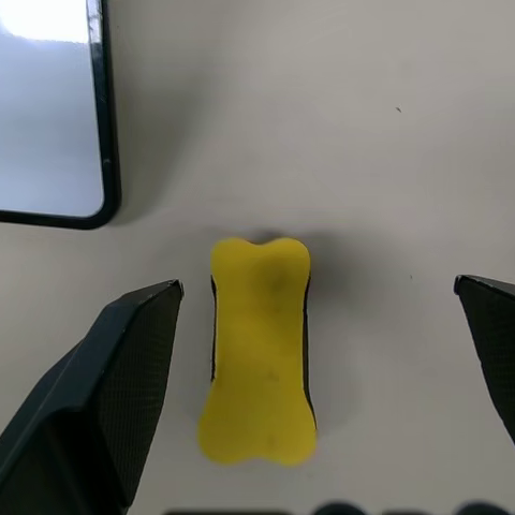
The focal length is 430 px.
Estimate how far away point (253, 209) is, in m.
0.158
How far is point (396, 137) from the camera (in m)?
0.157
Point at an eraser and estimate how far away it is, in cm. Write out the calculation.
Location: (259, 351)
Edges: (257, 244), (257, 457)
Size in the image = 457 - 244 = 213 px
Physical size ≈ 6.9 cm
Depth = focal length × physical size / size in the image = 430 × 6.9 / 213 = 13.9 cm
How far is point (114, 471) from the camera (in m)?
0.064
